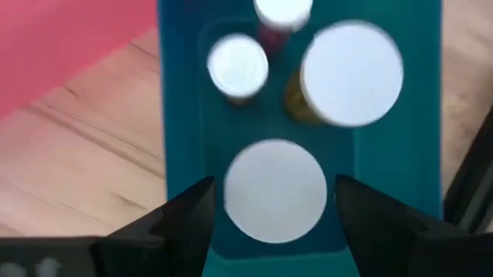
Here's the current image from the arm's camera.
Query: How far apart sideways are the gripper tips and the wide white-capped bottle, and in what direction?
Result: 0.2cm to the right.
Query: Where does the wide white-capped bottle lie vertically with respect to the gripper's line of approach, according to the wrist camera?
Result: 0.3cm down.
